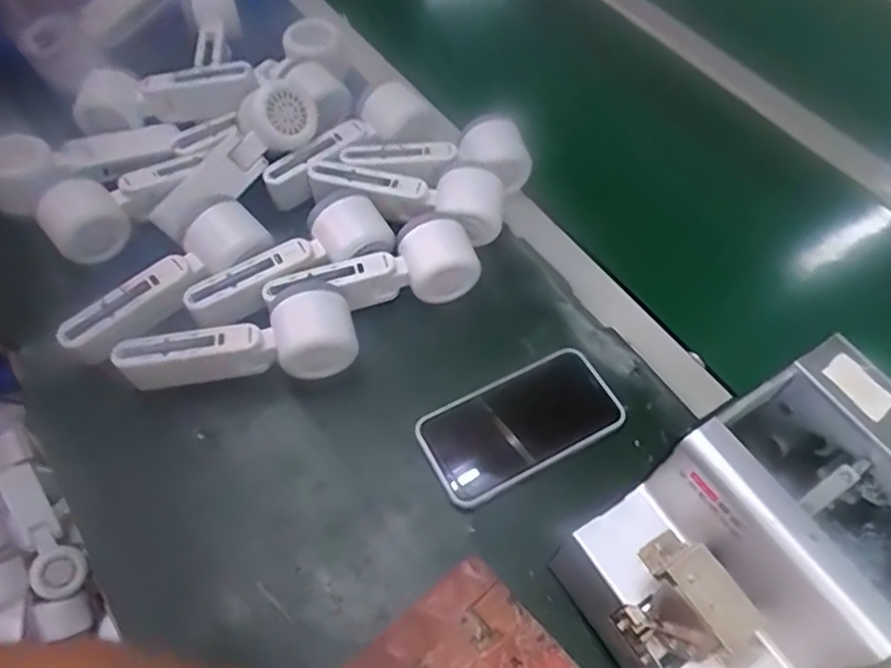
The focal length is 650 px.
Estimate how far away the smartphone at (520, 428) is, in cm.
47.8
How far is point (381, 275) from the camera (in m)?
0.493
